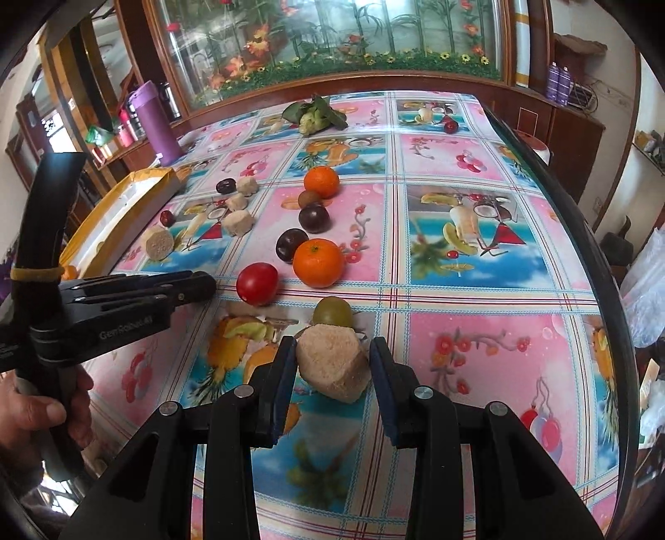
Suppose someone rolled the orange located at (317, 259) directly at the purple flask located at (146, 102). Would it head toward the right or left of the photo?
left
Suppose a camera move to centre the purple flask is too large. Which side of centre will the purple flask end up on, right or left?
right
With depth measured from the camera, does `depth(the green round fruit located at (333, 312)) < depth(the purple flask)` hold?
yes
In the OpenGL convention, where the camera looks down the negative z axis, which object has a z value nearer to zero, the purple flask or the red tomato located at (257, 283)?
the red tomato
